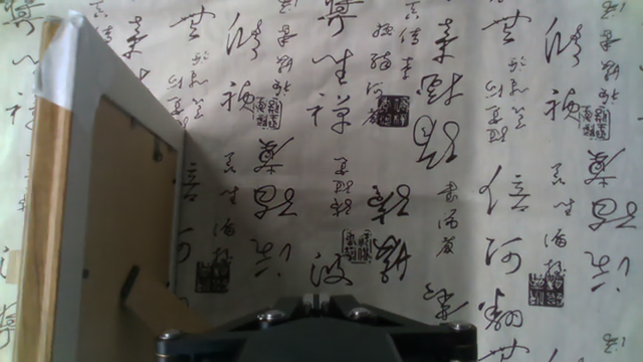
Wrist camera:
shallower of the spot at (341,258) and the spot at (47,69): the spot at (47,69)
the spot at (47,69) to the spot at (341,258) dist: 29.5cm
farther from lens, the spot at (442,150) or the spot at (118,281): the spot at (442,150)
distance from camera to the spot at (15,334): 18.3cm
